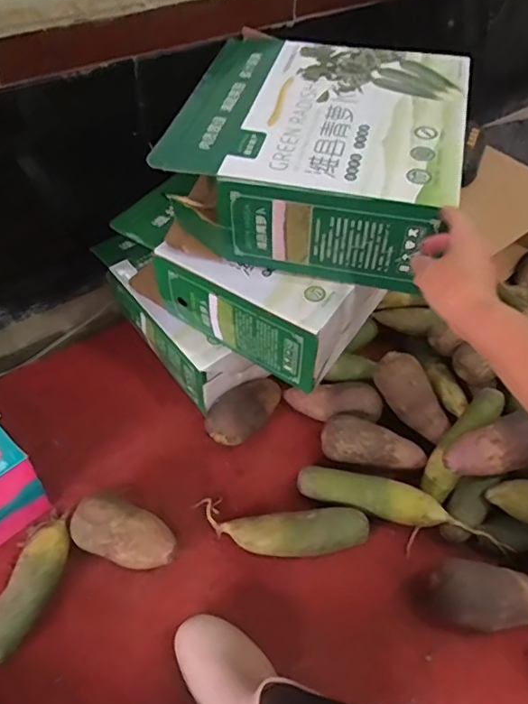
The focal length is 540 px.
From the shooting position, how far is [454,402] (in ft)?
2.895

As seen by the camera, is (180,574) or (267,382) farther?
(267,382)

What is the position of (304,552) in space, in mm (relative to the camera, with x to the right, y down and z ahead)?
(55, 274, 743)

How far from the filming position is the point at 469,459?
760 mm

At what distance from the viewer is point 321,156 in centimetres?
64.4

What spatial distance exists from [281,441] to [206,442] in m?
0.122

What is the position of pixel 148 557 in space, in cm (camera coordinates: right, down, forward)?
(-15.1, 26.8, 71.1)

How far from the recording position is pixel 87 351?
3.249 ft

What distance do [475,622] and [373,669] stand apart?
142mm

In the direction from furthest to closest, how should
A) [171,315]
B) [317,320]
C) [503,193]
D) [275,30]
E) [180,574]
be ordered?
1. [503,193]
2. [275,30]
3. [171,315]
4. [180,574]
5. [317,320]

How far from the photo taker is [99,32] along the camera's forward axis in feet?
2.667

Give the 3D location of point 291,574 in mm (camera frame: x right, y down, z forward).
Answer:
(38, 303, 742)

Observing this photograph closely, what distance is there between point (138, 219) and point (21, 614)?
1.760 feet

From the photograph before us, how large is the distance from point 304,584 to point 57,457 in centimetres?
42.2

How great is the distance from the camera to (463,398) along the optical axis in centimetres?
87.8

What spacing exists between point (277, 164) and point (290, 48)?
0.288 m

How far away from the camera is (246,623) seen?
71.6cm

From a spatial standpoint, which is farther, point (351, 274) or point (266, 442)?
point (266, 442)

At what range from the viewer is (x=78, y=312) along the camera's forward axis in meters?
1.012

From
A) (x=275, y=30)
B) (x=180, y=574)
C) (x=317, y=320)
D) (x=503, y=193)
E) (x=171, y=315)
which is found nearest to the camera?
(x=317, y=320)

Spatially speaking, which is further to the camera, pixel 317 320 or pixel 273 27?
pixel 273 27

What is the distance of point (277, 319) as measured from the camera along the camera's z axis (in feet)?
2.254

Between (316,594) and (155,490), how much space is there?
0.881 ft
